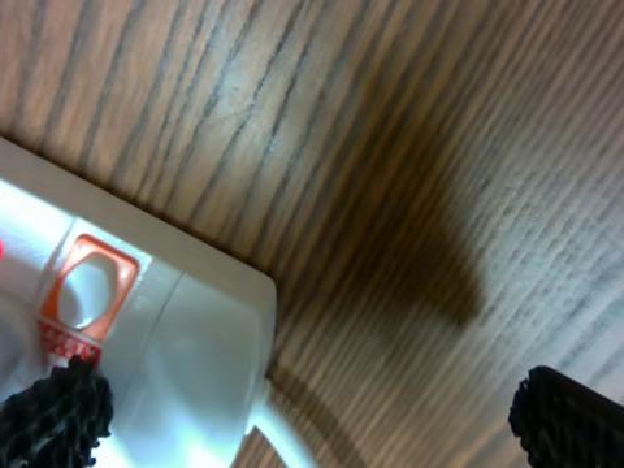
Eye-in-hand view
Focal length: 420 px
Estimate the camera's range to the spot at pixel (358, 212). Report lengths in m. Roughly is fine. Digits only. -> 0.11
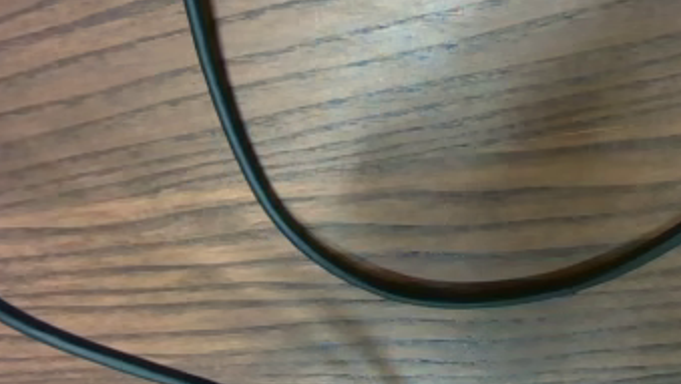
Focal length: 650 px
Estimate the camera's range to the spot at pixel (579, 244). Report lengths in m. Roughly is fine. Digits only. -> 0.17
